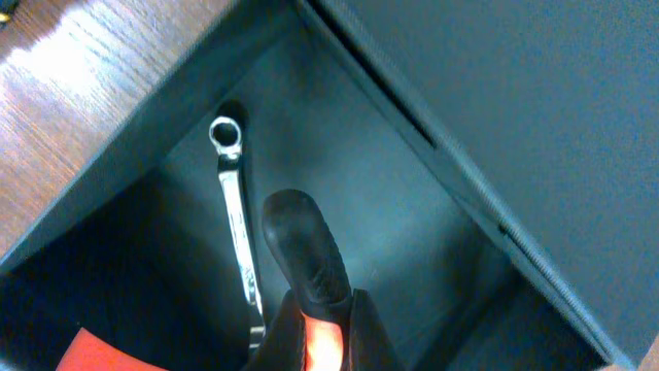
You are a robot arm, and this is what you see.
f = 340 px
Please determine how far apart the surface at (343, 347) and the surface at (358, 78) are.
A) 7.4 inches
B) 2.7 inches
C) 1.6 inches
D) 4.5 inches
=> D
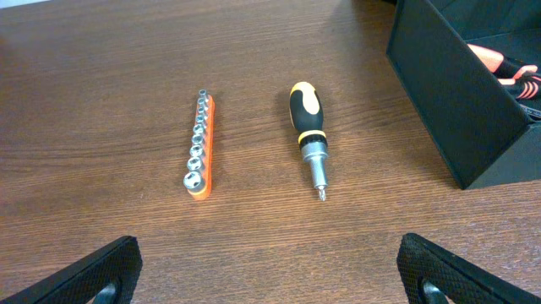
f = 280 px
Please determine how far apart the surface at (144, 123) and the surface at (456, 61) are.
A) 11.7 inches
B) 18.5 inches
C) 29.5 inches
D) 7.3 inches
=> A
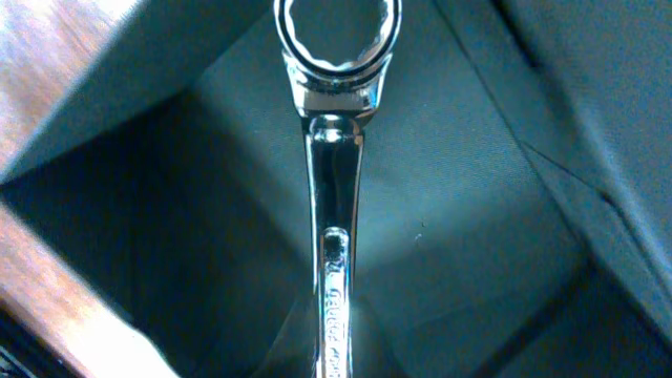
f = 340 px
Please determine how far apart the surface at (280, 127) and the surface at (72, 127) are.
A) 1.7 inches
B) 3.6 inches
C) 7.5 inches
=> B
